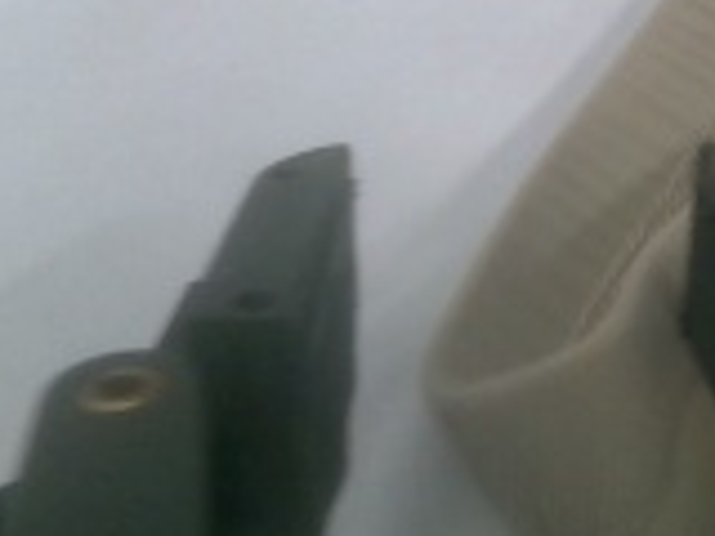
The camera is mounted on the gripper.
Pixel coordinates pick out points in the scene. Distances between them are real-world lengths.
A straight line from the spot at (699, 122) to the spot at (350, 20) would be 5.7 cm long.
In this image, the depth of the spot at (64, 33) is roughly 15.1 cm.
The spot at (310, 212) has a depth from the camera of 9.0 cm.
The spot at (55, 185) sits 14.0 cm from the camera.
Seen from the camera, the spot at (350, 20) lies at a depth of 15.3 cm.
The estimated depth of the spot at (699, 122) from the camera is 14.1 cm.
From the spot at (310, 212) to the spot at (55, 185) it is 6.3 cm.
